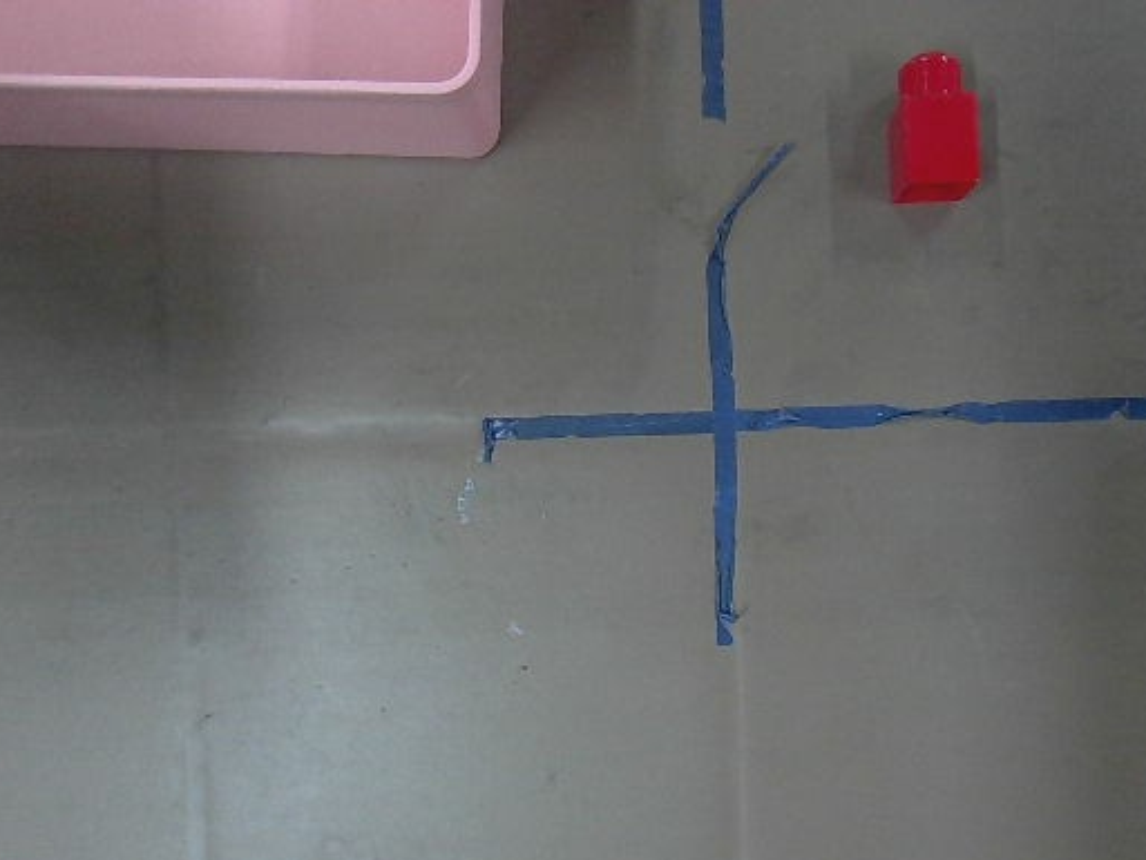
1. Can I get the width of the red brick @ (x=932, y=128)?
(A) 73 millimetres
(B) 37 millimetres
B
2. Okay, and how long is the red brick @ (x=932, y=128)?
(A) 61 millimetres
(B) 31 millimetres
A
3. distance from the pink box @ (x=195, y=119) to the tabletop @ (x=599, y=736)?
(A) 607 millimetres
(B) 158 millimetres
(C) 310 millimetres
C
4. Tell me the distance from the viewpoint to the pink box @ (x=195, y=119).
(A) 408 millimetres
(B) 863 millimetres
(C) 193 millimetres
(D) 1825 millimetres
A
